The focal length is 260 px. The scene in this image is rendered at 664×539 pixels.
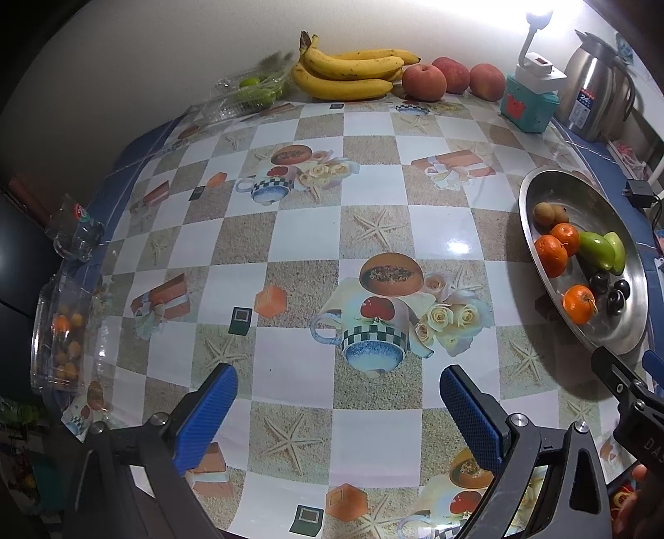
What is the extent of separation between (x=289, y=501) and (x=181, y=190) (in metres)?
0.389

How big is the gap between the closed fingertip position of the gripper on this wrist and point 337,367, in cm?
6.1

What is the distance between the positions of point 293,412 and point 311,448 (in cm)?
3.2

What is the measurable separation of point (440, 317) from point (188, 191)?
344mm

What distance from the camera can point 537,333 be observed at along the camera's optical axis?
0.562ft

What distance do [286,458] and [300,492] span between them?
0.031m

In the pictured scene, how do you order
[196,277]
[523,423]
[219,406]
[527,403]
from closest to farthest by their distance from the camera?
[523,423]
[219,406]
[527,403]
[196,277]

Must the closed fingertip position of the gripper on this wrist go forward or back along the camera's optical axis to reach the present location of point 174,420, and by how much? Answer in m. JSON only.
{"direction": "back", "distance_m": 0.067}

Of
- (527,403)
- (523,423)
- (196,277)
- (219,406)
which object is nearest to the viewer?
(523,423)

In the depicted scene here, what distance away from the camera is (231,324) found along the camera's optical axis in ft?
0.690

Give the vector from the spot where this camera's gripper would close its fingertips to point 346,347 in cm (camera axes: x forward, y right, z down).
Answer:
(6.1, 0.8, 0.7)

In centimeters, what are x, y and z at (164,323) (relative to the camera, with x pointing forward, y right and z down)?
(22.1, -17.9, 3.3)

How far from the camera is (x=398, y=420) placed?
0.166m

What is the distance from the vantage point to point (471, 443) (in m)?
0.073

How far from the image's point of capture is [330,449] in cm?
16.4

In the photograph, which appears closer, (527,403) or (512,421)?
(512,421)

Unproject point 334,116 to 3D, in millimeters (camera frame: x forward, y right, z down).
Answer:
(304, -3, -252)

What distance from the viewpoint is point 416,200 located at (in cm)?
23.5

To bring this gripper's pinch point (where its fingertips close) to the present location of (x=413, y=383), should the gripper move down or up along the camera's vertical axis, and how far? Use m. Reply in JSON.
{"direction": "down", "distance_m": 0.033}

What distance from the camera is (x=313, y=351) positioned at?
0.193 meters

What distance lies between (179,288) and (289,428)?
7.09 inches

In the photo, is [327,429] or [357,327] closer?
[327,429]

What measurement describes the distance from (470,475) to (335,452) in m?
0.108

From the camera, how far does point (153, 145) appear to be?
39.4 centimetres

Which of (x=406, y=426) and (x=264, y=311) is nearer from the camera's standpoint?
(x=406, y=426)

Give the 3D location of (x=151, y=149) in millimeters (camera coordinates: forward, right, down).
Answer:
(387, -409, -317)

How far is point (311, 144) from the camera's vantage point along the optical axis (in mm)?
286
